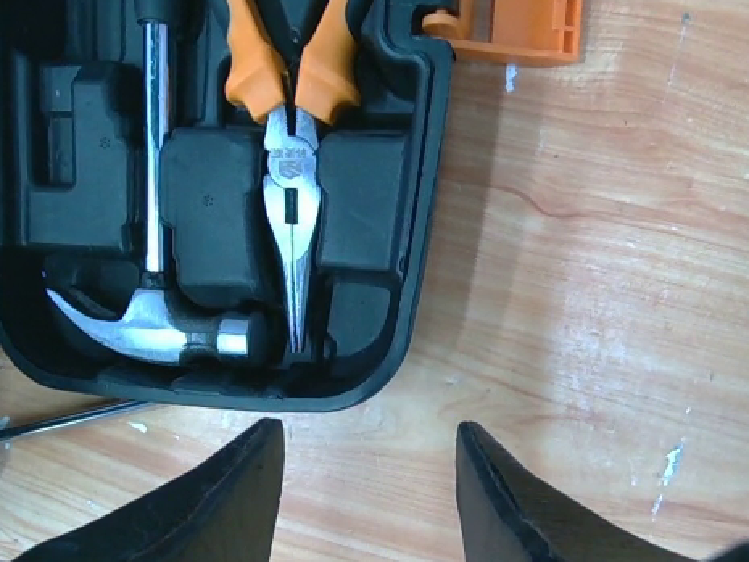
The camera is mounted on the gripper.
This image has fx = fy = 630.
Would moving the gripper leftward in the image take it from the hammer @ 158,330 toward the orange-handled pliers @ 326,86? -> No
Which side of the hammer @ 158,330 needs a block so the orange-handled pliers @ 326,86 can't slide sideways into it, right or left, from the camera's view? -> Right
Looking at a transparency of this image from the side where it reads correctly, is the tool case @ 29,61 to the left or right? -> Left
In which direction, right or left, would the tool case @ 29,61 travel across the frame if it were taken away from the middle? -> Left
